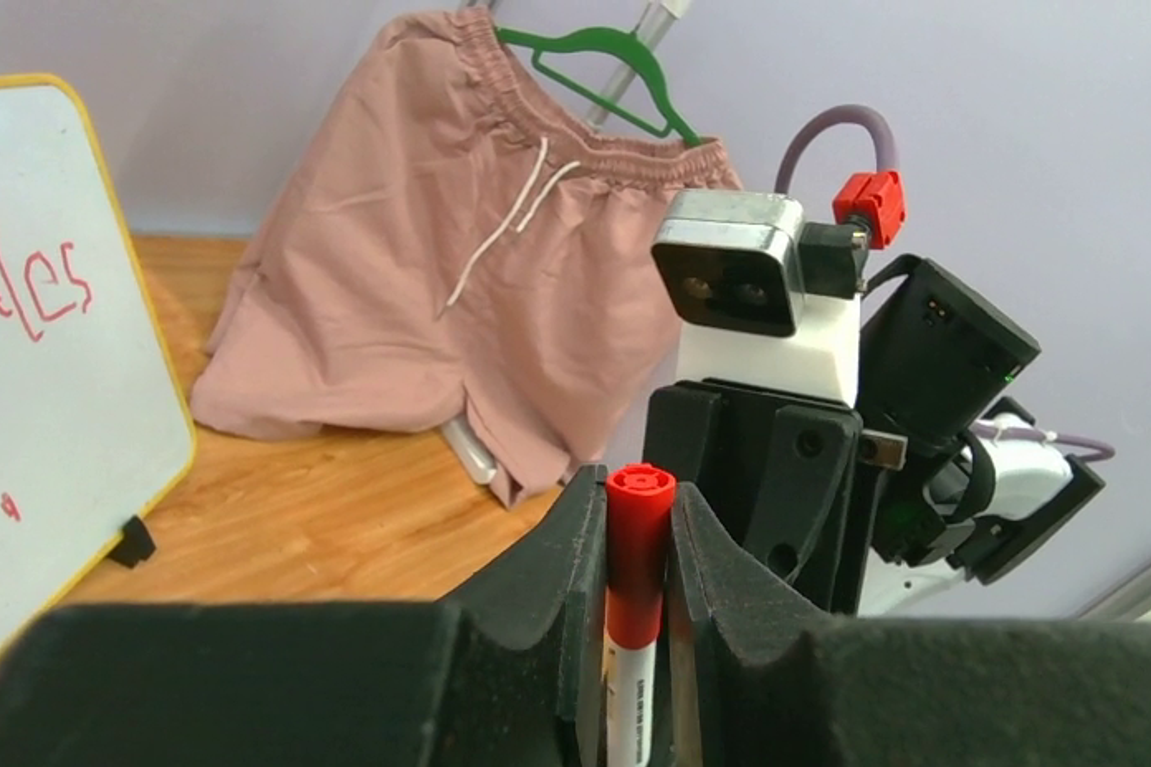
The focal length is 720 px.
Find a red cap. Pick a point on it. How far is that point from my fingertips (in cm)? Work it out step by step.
Where the fingertips would meet: pixel (639, 493), depth ≈ 14.9 cm
Red cap: pixel (637, 486), depth ≈ 13.3 cm
Ahead = object depth − fingertip depth = 13.3 − 14.9 = -1.6 cm
Right of the fingertips ≈ 0.0 cm
Down from the fingertips ≈ -0.3 cm
Total distance = √(ahead² + right² + down²) = √((-1.6)² + 0.0² + (-0.3)²) = 1.6 cm
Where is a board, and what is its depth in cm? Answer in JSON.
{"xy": [62, 442], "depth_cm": 42.2}
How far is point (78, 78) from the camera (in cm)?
62.7
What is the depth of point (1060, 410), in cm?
71.4
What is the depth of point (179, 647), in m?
0.033
